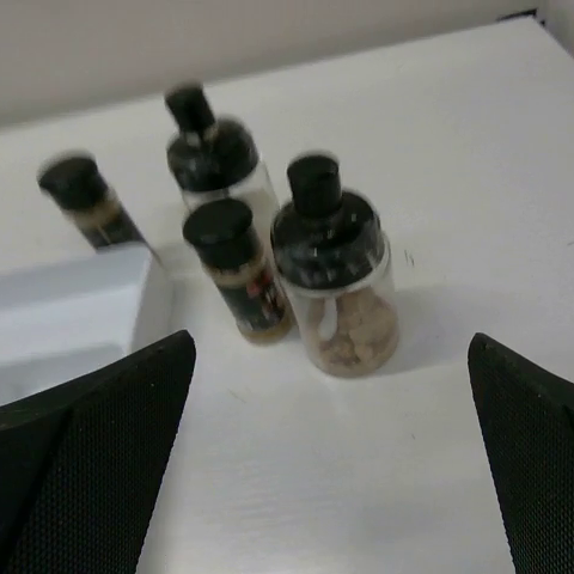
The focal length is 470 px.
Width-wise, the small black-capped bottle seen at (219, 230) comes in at 0.033 m.
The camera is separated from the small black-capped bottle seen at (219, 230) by 0.254 m.
